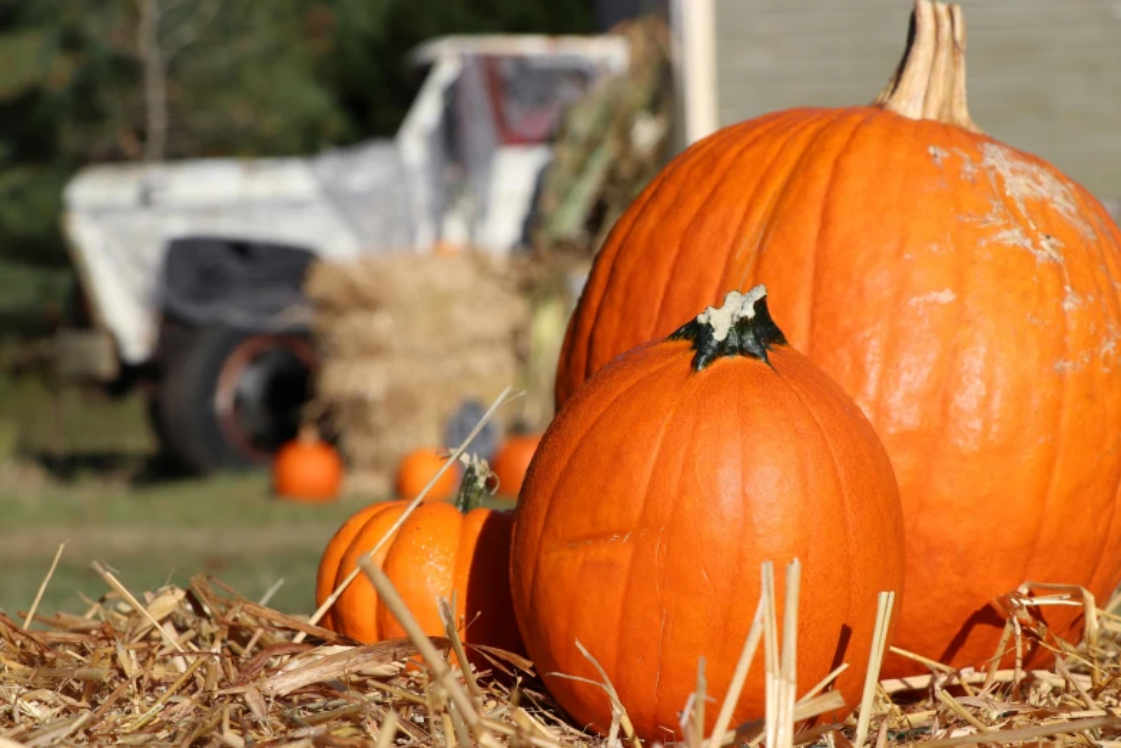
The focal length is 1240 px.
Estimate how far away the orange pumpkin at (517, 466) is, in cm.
718.4
